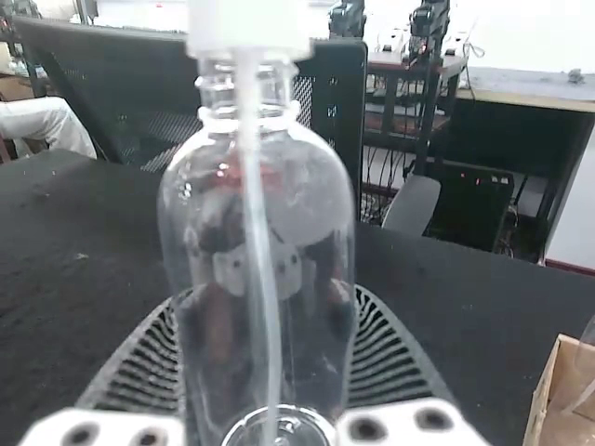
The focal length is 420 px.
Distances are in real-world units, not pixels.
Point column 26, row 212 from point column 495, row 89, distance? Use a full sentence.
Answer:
The distance of point column 26, row 212 from point column 495, row 89 is about 117.8 centimeters.
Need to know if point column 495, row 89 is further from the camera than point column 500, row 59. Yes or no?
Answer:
no
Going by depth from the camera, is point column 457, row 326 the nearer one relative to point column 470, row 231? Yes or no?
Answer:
yes
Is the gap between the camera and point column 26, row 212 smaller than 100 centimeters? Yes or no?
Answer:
yes
